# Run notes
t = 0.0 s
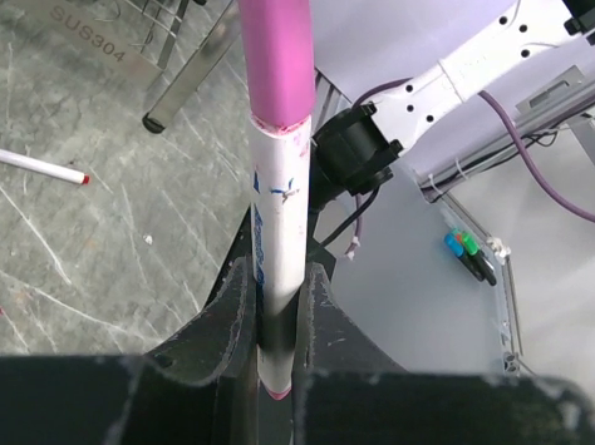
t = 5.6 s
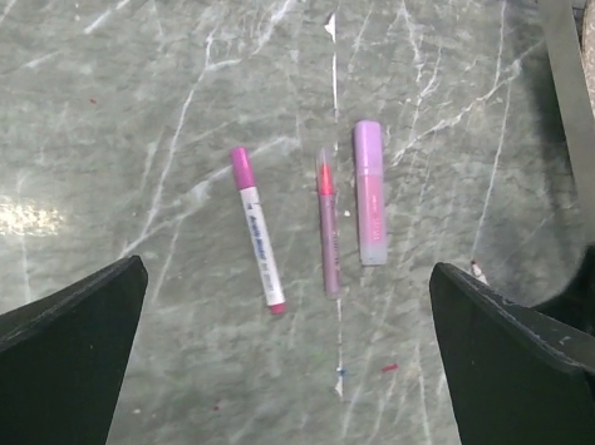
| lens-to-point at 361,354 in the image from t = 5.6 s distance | 390 millimeters |
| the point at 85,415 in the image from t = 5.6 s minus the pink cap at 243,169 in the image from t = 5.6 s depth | -246 millimeters |
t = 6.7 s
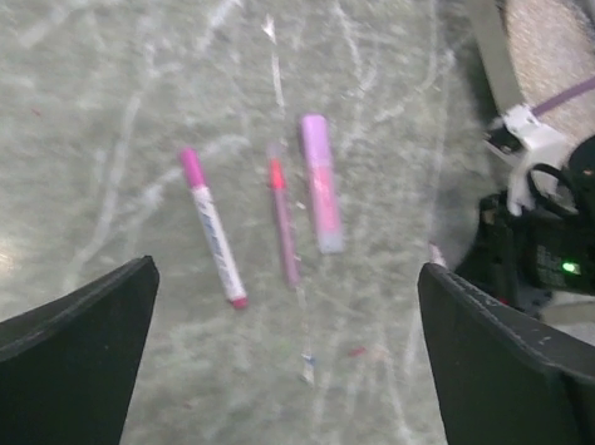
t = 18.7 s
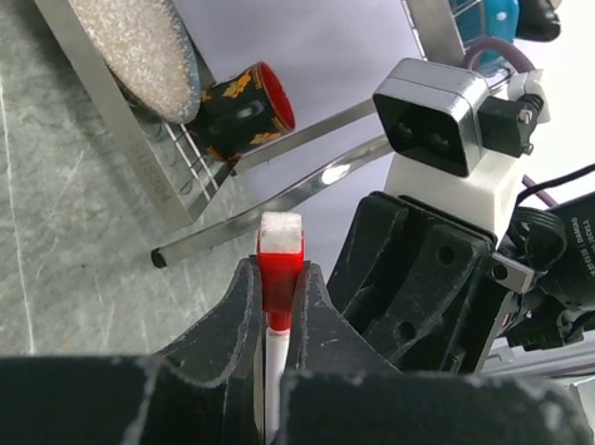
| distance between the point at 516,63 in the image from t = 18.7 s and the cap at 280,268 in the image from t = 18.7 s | 161 millimeters |
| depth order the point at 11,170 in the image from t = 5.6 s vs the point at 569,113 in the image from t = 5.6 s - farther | The point at 569,113 in the image from t = 5.6 s |
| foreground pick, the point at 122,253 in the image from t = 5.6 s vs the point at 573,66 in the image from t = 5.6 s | The point at 122,253 in the image from t = 5.6 s |
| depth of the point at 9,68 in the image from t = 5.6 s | 305 millimeters |
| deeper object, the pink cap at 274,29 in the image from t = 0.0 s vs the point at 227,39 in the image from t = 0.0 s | The point at 227,39 in the image from t = 0.0 s |
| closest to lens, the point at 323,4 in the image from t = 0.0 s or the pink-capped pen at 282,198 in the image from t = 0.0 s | The pink-capped pen at 282,198 in the image from t = 0.0 s |
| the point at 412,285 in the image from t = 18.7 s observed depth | 192 millimeters |
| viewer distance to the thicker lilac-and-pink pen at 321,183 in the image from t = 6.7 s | 408 millimeters |
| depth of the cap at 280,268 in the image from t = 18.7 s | 133 millimeters |
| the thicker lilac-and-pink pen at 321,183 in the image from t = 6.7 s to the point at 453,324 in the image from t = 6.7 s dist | 299 millimeters |
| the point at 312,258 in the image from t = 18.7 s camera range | 901 millimeters |
